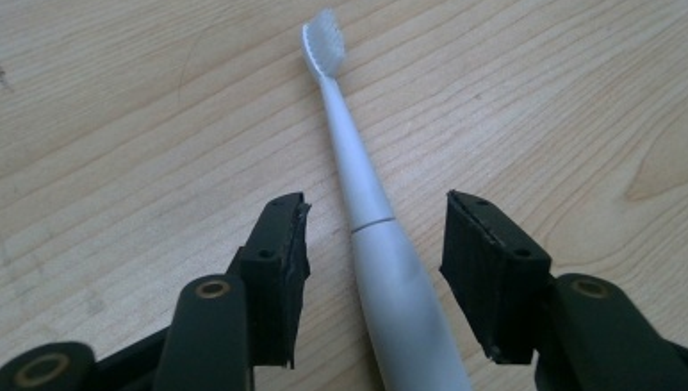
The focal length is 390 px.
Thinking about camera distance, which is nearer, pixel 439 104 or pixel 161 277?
pixel 161 277

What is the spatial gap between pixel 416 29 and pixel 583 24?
0.245ft

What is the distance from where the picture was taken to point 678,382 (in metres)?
0.049

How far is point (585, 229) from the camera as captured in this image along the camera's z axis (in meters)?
0.145

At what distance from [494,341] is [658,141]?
13.7 centimetres

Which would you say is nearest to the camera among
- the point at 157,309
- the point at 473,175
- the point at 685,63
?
the point at 157,309

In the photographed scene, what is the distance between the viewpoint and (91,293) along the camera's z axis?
0.127 meters

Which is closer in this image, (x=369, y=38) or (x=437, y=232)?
(x=437, y=232)

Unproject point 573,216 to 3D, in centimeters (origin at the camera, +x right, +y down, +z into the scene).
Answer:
(8.6, 0.8, 14.7)

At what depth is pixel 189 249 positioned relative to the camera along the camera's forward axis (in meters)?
0.133

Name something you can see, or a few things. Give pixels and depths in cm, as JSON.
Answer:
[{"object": "electric toothbrush", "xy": [376, 247], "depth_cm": 10.2}]

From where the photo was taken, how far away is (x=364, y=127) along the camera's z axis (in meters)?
0.151

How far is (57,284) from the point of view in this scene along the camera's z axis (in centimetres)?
12.7

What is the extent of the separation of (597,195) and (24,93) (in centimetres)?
22.5

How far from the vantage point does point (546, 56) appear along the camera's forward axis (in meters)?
0.166

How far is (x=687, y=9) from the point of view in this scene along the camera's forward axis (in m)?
0.177

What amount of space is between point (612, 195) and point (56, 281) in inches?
8.06

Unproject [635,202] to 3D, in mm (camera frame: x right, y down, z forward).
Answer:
(112, 3, 150)
